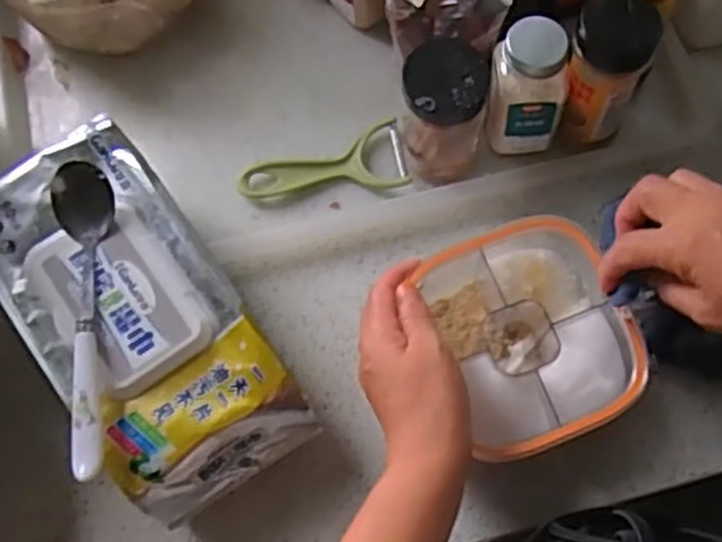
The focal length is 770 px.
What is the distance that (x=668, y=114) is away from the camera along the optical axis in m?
0.59

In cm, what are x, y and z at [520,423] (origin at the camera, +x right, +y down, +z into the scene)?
(10.0, 9.5, 47.9)

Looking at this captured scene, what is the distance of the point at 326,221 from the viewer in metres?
0.60

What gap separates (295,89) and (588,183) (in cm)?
25.1

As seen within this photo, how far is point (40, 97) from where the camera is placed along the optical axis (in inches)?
25.32

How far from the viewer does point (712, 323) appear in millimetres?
384

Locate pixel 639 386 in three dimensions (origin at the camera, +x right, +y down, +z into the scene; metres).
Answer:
(0.169, 0.071, 0.457)

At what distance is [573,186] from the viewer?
23.07 inches

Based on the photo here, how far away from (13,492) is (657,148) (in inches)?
20.80

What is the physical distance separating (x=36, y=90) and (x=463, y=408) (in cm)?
44.1

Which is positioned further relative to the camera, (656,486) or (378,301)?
(656,486)

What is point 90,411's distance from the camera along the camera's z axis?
461mm

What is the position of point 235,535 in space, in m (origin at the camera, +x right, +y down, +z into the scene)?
(-0.081, 0.173, 0.528)

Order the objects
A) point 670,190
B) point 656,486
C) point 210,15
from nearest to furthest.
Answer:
point 670,190 → point 656,486 → point 210,15

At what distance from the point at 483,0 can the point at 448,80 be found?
61mm

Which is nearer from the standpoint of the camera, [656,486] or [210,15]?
[656,486]

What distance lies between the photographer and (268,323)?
0.57 m

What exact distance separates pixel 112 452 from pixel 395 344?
174 mm

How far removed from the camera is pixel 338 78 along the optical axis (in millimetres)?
636

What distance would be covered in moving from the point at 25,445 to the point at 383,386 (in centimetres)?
27.4

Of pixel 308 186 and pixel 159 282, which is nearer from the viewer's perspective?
pixel 159 282

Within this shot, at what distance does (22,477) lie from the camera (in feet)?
1.82

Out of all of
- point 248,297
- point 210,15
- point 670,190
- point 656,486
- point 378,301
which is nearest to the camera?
point 670,190
